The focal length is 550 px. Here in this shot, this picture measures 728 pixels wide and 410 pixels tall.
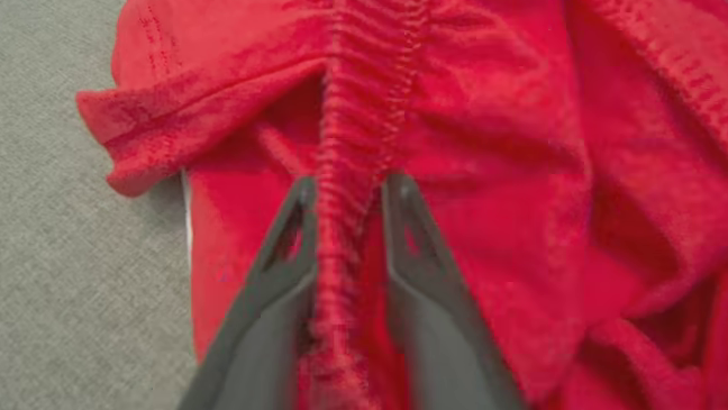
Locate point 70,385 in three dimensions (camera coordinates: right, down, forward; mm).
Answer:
(-72, 44, 135)

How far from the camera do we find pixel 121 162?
0.156 metres

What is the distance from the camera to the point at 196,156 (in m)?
0.153

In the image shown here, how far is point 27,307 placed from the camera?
0.150 metres

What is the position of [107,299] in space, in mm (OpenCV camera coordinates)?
(-69, 26, 148)

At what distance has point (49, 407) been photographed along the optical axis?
0.436 feet

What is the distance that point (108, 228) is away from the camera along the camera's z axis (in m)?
0.163

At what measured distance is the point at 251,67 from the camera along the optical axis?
14.7 cm

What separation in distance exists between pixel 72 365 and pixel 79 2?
0.194m

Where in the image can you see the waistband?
(361, 115)

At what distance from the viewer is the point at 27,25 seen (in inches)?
9.83

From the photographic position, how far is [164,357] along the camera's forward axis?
137 mm
